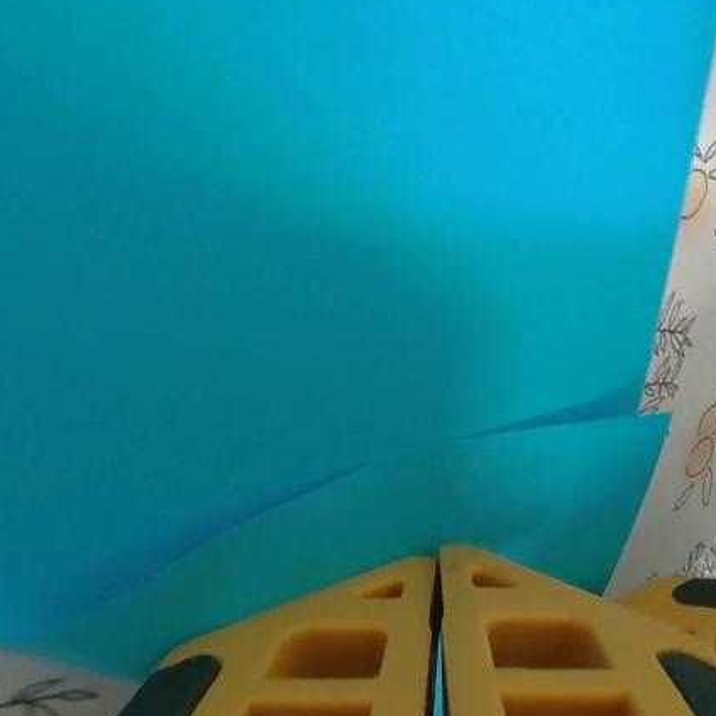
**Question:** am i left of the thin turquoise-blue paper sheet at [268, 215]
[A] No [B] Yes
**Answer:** A

